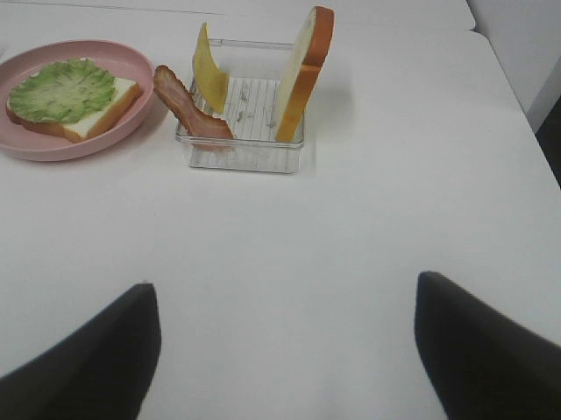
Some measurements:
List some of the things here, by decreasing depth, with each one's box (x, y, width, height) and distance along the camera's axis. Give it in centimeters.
1. pink plate: [0, 40, 154, 121]; 57.7 cm
2. yellow cheese slice: [192, 23, 37, 91]; 53.2 cm
3. bread slice: [6, 77, 136, 66]; 52.2 cm
4. bacon strip: [153, 65, 80, 74]; 43.4 cm
5. bread slice: [275, 6, 59, 136]; 41.9 cm

